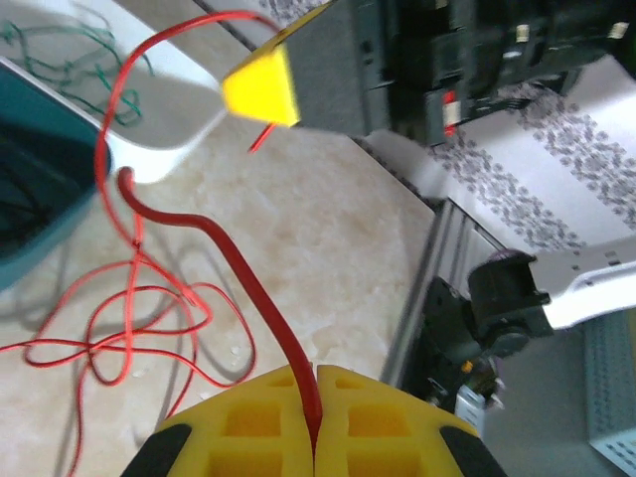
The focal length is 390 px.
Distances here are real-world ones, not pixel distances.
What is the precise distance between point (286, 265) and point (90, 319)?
197 mm

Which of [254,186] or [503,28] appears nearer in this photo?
[503,28]

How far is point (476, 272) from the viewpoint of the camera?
0.422 m

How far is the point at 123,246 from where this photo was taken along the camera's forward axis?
345mm

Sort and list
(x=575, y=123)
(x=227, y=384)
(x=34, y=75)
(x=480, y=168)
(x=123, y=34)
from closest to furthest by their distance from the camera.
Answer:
(x=227, y=384) → (x=34, y=75) → (x=123, y=34) → (x=575, y=123) → (x=480, y=168)

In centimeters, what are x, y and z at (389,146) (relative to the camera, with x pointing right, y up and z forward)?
(14.0, 17.1, 70.3)

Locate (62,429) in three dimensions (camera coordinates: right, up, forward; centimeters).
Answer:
(-16.5, -12.4, 25.5)

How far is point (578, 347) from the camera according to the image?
2.197 ft

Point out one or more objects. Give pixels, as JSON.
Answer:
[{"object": "red cable", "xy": [248, 288]}]

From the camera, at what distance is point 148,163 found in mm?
351

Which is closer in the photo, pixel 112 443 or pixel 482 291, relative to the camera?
pixel 112 443

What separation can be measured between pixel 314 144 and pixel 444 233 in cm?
25.8

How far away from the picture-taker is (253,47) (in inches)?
27.46

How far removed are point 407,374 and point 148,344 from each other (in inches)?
10.94

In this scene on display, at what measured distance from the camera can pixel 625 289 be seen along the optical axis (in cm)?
34.2

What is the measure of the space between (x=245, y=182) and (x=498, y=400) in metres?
0.416

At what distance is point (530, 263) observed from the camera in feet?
1.282

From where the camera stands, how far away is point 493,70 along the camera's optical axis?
18.7 cm
